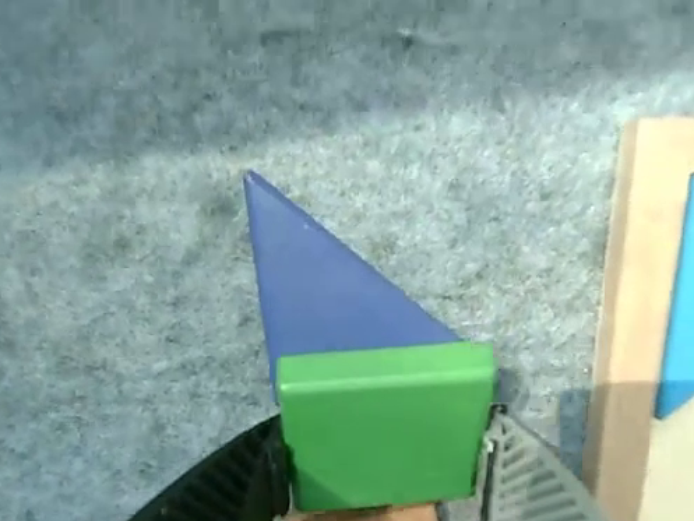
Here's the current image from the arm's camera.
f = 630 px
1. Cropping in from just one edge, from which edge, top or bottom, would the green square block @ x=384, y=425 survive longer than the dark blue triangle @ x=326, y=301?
top
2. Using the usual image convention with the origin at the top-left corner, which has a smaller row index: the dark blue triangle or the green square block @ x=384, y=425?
the dark blue triangle
